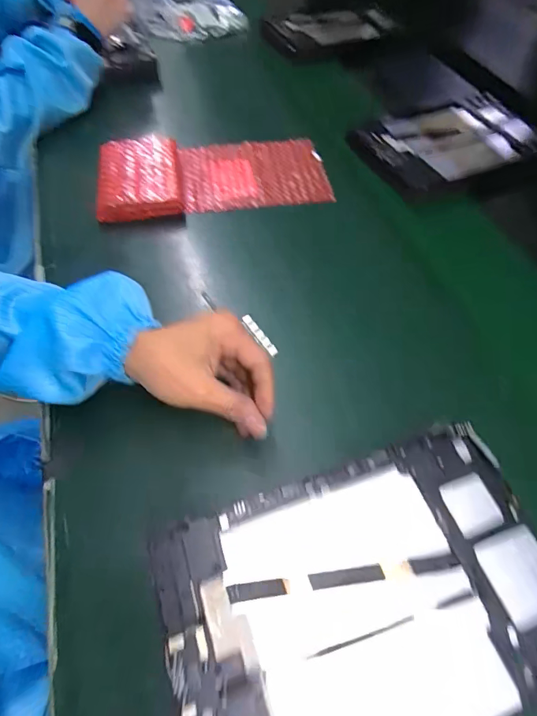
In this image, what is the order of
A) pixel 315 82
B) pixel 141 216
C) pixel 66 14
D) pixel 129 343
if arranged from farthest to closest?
pixel 315 82, pixel 66 14, pixel 141 216, pixel 129 343

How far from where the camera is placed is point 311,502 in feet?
0.97

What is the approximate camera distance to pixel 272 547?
0.923ft

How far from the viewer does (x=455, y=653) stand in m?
0.26

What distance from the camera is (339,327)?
1.570 ft

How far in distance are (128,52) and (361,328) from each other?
0.58 meters

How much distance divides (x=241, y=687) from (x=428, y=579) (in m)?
0.13

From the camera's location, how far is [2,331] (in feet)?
0.99

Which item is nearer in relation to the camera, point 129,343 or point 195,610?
point 195,610

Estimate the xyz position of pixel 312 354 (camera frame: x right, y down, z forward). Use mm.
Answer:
(49, -6, 486)

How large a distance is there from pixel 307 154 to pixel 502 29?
0.92m

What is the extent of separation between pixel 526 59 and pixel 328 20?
624mm

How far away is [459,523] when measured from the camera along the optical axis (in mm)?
291

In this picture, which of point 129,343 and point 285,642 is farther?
point 129,343

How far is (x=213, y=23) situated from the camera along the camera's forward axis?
72.9cm

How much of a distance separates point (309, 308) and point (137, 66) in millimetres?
506

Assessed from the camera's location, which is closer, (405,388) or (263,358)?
(263,358)

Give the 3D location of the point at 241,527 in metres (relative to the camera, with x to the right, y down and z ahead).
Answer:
(-0.019, 0.111, 0.285)

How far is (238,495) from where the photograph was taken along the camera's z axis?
29.8 cm

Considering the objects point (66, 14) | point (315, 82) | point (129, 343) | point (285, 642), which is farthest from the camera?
point (315, 82)

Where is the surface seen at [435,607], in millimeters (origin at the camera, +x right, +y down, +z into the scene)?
(99, 148, 269)

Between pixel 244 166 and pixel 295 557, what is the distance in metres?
0.44

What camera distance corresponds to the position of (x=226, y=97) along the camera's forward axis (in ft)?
2.80
